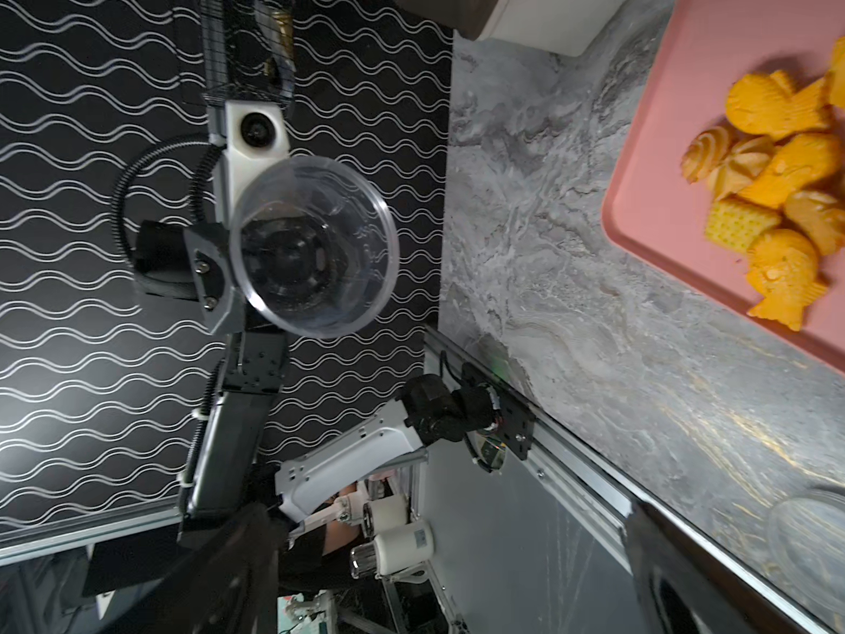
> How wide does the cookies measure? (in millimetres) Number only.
29
